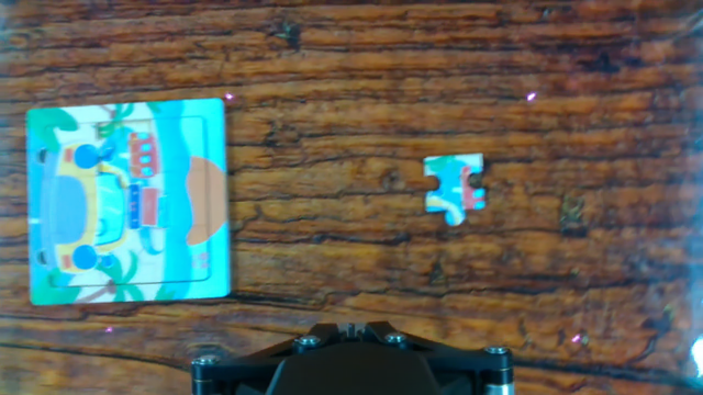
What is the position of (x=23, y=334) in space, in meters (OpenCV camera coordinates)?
(-0.253, 0.099, 0.377)

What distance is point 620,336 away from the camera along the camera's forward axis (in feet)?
1.198

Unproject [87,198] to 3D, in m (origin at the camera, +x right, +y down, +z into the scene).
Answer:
(-0.202, -0.005, 0.375)

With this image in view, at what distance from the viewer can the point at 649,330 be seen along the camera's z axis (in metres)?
0.365

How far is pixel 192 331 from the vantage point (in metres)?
0.374

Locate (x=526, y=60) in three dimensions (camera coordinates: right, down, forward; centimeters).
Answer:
(12.7, -10.7, 37.0)

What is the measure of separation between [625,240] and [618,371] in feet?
0.314

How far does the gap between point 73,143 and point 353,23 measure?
0.230m

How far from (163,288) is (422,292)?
0.193 m

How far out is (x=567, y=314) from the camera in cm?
36.7

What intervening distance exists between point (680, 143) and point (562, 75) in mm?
99

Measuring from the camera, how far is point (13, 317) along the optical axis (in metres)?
0.378

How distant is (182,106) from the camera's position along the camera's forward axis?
374 millimetres

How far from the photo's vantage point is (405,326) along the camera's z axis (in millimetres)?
370

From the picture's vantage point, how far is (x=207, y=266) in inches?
14.59

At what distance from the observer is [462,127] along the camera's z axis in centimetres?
37.2

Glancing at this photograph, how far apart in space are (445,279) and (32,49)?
36.2 cm

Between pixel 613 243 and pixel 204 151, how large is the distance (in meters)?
0.310
